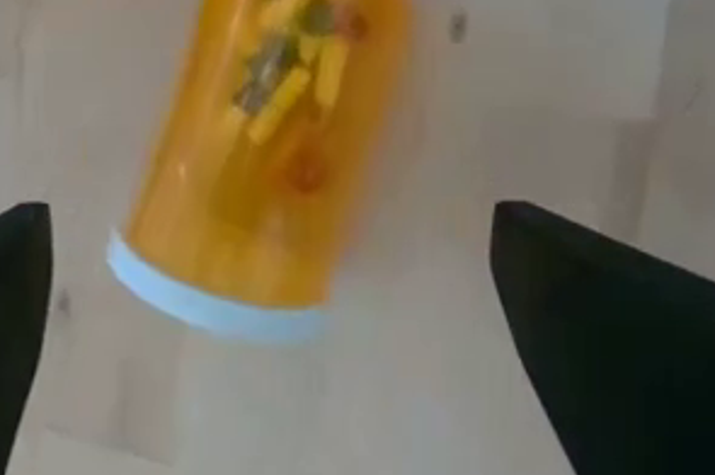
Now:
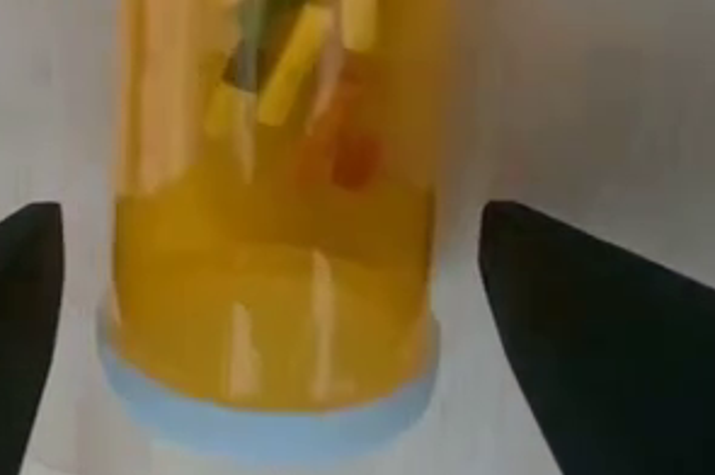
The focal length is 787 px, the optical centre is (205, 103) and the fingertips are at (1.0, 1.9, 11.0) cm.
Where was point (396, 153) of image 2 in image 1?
[339, 174]
